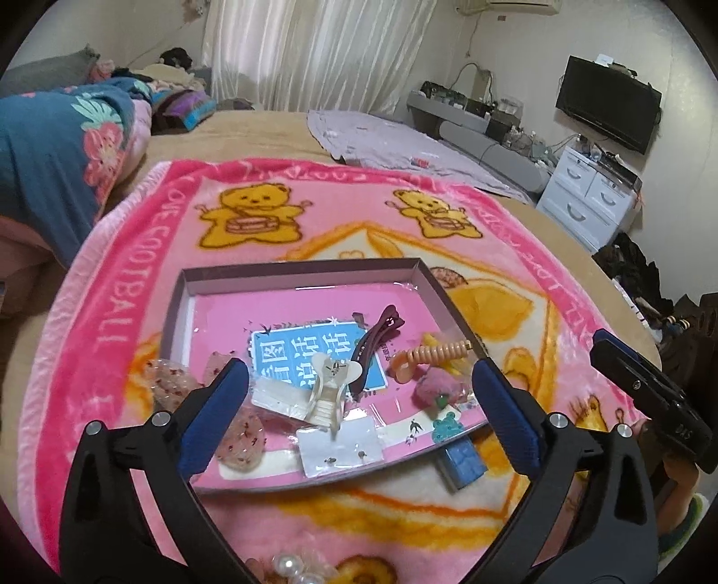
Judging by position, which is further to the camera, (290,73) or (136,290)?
(290,73)

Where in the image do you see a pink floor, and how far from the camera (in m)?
(254, 305), 0.296 m

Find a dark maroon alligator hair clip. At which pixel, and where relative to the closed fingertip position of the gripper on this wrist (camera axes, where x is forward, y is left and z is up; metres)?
(374, 343), offset (0.127, -0.016, -0.019)

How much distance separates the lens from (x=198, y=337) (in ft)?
0.818

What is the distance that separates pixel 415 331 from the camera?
31.6 centimetres

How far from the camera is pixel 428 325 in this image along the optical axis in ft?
1.077

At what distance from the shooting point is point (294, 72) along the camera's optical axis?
6.150ft

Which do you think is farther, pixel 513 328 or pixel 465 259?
pixel 465 259

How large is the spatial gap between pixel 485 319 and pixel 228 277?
339mm

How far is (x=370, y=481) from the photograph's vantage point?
0.599ft

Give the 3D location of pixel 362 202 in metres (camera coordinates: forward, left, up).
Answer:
(0.542, -0.010, 0.169)

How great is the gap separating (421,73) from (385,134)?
6.447ft

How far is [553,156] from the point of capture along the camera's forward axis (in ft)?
4.399

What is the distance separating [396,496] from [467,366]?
15.1cm

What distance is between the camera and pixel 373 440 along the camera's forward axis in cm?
19.6

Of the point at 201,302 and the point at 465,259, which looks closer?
the point at 201,302

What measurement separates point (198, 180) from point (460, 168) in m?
0.863

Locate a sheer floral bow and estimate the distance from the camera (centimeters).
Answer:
[179, 382], 17.0 centimeters

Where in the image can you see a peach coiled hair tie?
(430, 354)

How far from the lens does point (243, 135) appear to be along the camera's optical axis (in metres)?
0.828

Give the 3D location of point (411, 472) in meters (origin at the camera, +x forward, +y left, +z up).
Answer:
(0.193, -0.046, -0.158)
